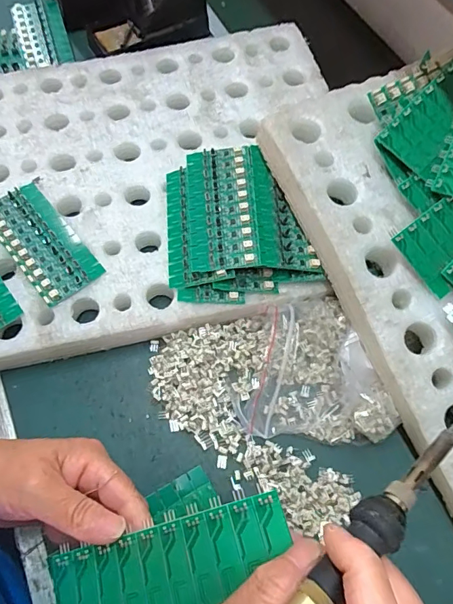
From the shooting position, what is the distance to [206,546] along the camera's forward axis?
8.77 inches

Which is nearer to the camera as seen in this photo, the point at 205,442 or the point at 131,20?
the point at 205,442

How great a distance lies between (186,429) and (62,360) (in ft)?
0.446

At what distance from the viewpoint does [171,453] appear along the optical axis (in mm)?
374

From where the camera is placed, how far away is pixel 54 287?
0.397m

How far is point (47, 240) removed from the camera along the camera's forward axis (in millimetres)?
420

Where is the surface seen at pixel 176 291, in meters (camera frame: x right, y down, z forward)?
(-0.049, -0.008, 0.408)

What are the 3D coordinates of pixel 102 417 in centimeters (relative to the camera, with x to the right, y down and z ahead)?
(-11.5, 10.7, 38.4)

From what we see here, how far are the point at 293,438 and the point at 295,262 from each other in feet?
0.515

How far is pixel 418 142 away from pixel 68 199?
33.2 centimetres

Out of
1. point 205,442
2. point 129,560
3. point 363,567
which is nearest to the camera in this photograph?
point 363,567

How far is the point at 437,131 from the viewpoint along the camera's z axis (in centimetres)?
39.9

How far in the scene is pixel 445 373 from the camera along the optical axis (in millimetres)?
362

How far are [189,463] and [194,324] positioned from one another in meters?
0.127

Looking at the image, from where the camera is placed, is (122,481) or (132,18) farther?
(132,18)

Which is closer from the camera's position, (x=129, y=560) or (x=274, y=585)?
(x=274, y=585)

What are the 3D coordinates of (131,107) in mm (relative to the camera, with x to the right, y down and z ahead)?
(-113, -223, 520)

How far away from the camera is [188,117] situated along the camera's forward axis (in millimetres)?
514

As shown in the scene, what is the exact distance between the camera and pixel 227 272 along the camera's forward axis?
39.9 centimetres

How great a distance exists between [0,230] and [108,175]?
0.125 m

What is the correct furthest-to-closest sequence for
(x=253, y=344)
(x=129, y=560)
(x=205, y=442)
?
(x=253, y=344), (x=205, y=442), (x=129, y=560)

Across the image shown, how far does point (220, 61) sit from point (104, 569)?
552 mm

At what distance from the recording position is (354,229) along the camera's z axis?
15.33 inches
